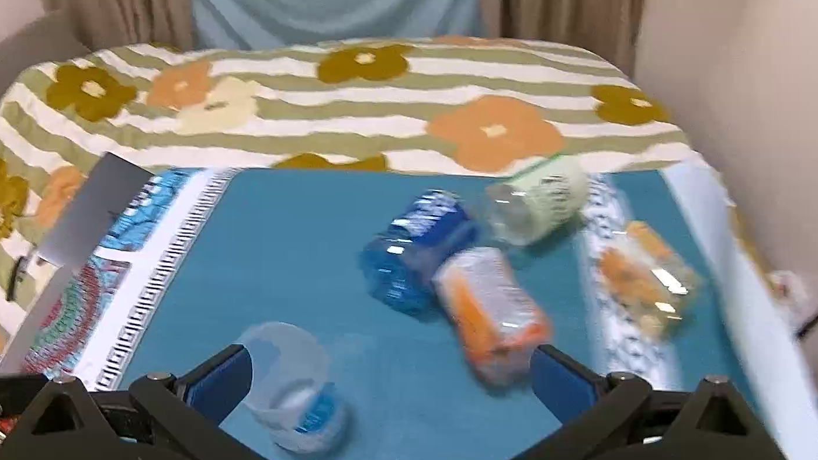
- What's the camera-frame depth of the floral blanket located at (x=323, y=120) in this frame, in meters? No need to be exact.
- The camera is 0.93 meters from the floral blanket located at (x=323, y=120).
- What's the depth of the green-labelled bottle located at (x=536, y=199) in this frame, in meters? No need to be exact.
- The camera is 0.35 meters from the green-labelled bottle located at (x=536, y=199).
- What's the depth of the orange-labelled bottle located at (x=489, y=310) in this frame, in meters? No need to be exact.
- The camera is 0.27 meters from the orange-labelled bottle located at (x=489, y=310).
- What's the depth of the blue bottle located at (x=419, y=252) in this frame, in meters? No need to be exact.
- The camera is 0.31 meters from the blue bottle located at (x=419, y=252).
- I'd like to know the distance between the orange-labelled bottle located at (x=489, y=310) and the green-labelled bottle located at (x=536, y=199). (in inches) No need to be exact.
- Straight line: 5 inches.
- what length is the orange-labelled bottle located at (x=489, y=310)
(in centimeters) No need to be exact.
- About 10 centimeters, I think.
